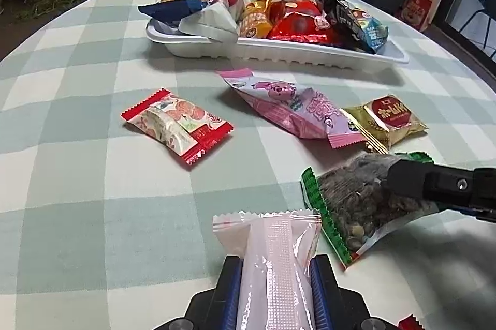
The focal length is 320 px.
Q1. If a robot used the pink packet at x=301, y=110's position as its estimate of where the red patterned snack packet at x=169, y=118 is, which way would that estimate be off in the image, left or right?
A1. right

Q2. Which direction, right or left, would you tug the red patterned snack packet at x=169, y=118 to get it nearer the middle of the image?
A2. right

